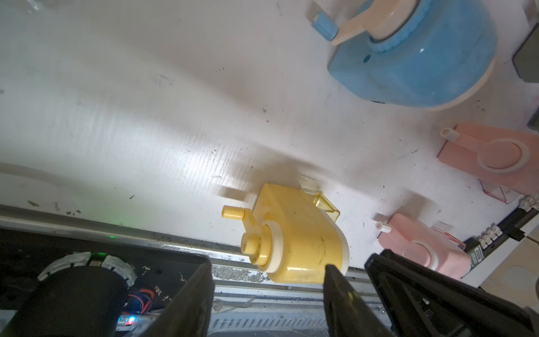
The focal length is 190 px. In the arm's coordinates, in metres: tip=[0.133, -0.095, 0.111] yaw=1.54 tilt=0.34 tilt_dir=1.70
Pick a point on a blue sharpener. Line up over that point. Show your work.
Blue sharpener: pixel (417, 58)
Where the gripper would land: (234, 180)
Offset right in the image ≈ 0.092 m
Offset up in the image ≈ 0.094 m
Image right, in the arm's axes = (cos(yaw), sin(yaw)) = (cos(1.54), sin(1.54)) = (0.031, 1.000)
Image up, in the arm's axes = (-sin(yaw), cos(yaw)) = (-1.000, 0.031)
Move = offset right * image right + offset up * image up = 0.092 * (0.031, 1.000) + 0.094 * (-1.000, 0.031) = (-0.091, 0.095) m
Goal = tip + move = (0.133, -0.095) + (-0.091, 0.095) = (0.042, 0.000) m
Distance to move = sqrt((-0.091)^2 + 0.095^2) = 0.132 m
Lined up to begin with (within 0.02 m)? 0.132 >= 0.02, so no
